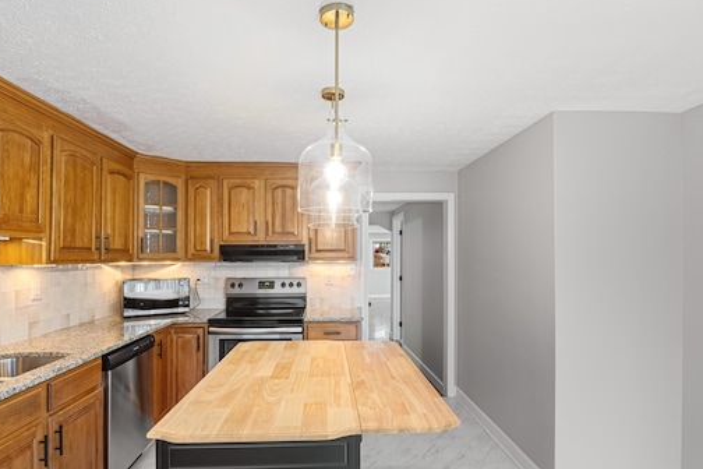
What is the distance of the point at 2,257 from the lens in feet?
7.87

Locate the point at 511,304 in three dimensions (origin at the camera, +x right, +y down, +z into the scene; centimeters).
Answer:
(115, 51, 321)

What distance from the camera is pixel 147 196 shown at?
375cm

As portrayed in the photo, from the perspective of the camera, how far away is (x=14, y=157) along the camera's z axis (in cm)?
222

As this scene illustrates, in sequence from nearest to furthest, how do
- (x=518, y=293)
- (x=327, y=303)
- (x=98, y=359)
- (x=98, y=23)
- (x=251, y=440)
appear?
(x=251, y=440) < (x=98, y=23) < (x=98, y=359) < (x=518, y=293) < (x=327, y=303)

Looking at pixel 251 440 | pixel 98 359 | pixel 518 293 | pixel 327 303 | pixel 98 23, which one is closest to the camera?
pixel 251 440

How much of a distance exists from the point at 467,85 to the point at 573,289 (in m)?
1.34

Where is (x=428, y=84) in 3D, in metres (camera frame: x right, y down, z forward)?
(0.39, -0.75, 2.27)

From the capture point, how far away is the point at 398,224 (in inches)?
263

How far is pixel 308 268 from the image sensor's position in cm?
435

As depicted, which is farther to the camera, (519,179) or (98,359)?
(519,179)

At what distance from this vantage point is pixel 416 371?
78.7 inches

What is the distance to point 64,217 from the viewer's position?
2.66 meters

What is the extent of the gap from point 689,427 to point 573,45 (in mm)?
2305

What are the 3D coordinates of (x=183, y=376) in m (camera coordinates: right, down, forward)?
(-1.37, 1.15, 3.49)

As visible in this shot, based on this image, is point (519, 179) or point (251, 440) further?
point (519, 179)

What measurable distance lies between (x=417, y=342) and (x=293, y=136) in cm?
353

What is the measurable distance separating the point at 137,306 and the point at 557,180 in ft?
10.7

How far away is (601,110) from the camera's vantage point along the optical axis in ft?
8.86

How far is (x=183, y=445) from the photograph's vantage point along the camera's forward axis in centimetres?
139

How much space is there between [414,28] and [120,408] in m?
2.65

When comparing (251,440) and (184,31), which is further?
(184,31)

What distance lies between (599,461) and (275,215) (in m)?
3.00
